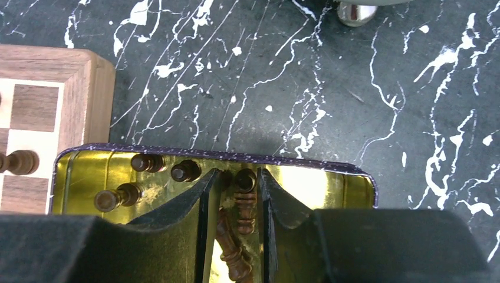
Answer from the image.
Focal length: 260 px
How far do I need to slide sideways to line up with the board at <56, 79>?
From here, 11.9 cm left.

Along the gripper's pointing direction, how far is the fingertip plane from the board?
That'd be 5.9 cm.

What forward distance along the approach axis separates the fingertips from the pawn at <19, 162>?
The pawn at <19, 162> is 1.0 cm ahead.

